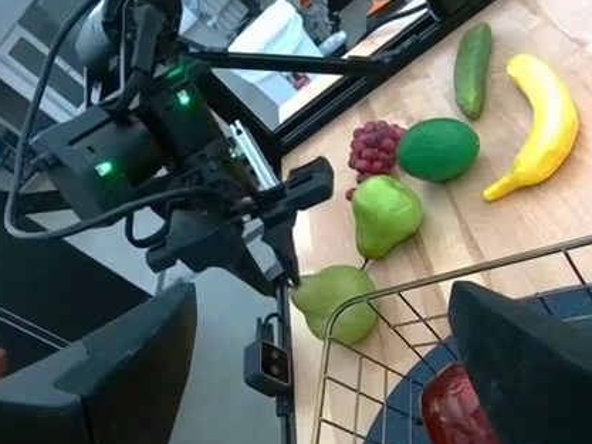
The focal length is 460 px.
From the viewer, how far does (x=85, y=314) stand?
2.271 metres

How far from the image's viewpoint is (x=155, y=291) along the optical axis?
272.6cm

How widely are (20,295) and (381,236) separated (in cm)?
205.5

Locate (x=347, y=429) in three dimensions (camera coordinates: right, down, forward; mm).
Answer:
(43, 175, 388)

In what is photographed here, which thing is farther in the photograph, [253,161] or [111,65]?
[253,161]

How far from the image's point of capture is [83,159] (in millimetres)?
292

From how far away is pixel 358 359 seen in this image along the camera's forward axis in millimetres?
457

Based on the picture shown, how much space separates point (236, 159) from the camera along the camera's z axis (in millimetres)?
371

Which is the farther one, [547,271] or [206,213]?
[547,271]

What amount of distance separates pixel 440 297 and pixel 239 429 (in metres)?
1.446

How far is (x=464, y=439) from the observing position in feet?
0.942

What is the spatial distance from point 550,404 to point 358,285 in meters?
0.379

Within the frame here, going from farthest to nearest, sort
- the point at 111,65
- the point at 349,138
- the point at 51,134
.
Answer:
1. the point at 349,138
2. the point at 111,65
3. the point at 51,134

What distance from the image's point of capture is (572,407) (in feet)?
0.226

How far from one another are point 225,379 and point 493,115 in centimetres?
164.1

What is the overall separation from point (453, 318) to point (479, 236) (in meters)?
0.370

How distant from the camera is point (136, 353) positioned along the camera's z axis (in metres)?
0.071

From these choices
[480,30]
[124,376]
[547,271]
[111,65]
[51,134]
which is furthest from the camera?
[480,30]

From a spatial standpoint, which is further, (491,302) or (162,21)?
(162,21)

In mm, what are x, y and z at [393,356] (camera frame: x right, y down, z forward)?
(91, 127, 435)

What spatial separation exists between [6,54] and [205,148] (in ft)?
17.408

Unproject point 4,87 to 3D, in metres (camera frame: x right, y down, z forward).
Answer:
(-3.072, -1.423, 4.682)

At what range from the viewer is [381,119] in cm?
67.8
